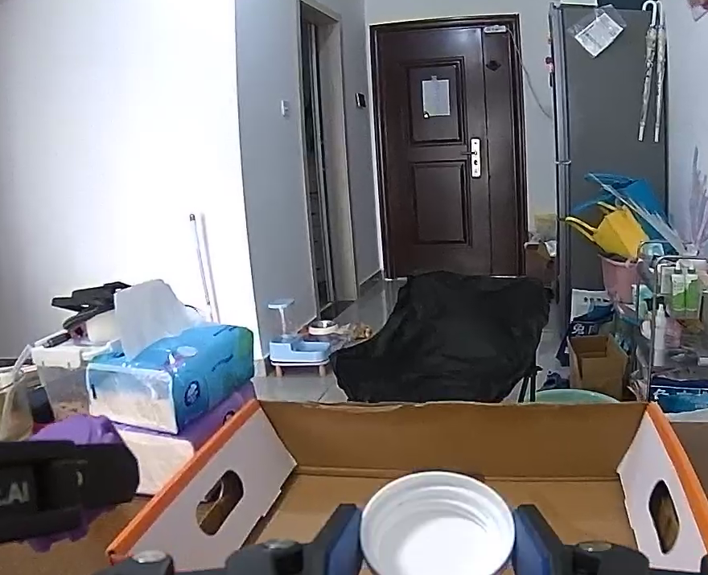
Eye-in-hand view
the point at (356, 292) distance from lens = 4.17 meters
the point at (494, 198) range from camera = 4.55 meters
camera distance the point at (537, 78) minus the point at (652, 118) = 1.65 meters
